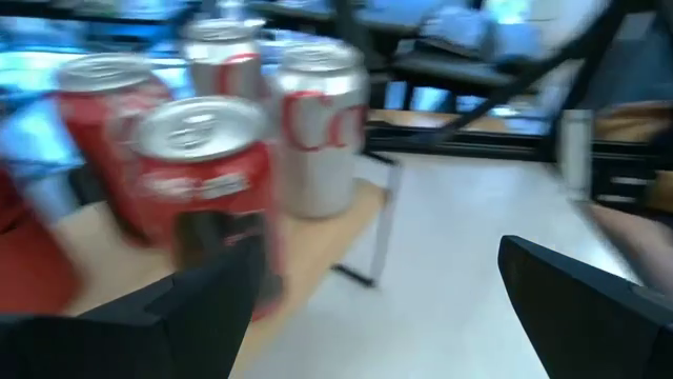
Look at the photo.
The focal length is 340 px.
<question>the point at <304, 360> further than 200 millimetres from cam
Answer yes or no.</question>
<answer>Yes</answer>
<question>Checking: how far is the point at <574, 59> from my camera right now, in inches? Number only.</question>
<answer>20.7</answer>
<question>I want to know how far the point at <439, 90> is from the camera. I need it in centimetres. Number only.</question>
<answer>84.8</answer>
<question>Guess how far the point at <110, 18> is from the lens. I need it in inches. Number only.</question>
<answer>60.4</answer>
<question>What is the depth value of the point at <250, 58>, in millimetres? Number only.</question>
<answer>256</answer>
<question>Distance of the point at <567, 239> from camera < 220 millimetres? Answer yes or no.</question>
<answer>No</answer>
